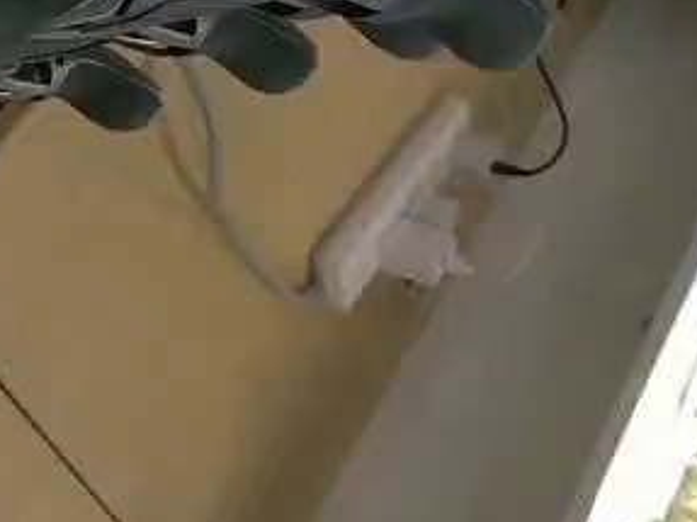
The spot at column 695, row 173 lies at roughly 31.5 in from the camera.
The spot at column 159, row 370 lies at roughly 22.5 in from the camera.
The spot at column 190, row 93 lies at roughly 21.0 in from the camera.
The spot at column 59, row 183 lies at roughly 18.8 in from the camera.
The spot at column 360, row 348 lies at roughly 29.4 in from the camera.
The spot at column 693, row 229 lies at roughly 30.5 in from the camera.
